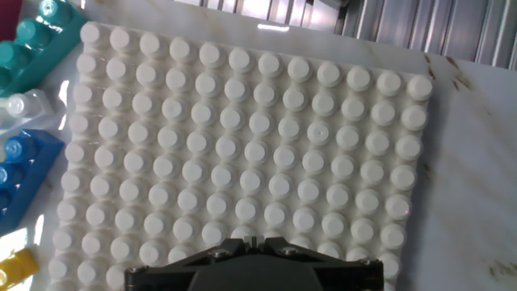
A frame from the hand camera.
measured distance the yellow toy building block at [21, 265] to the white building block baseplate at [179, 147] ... 23 cm
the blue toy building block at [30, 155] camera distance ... 39 cm
